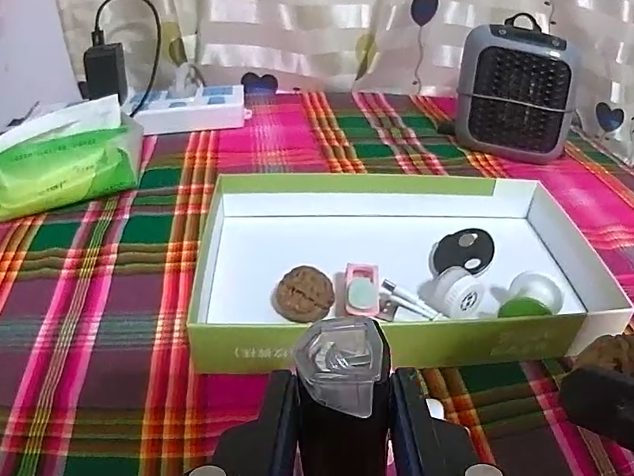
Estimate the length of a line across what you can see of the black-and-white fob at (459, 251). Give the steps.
Actual size: about 4.2 cm
Edge pixels: (431, 253), (495, 250)
Size in pixels = sqrt((495 - 431)^2 + (253 - 250)^2) = 64 px
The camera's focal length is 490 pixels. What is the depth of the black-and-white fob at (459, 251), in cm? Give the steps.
Depth = focal length * actual size / size in pixels = 490 * 4.2 / 64 = 32.2 cm
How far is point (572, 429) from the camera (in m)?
0.218
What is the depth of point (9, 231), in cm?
31.9
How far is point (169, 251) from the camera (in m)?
0.314
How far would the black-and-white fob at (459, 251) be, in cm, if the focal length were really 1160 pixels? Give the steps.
Depth = focal length * actual size / size in pixels = 1160 * 4.2 / 64 = 76.1 cm
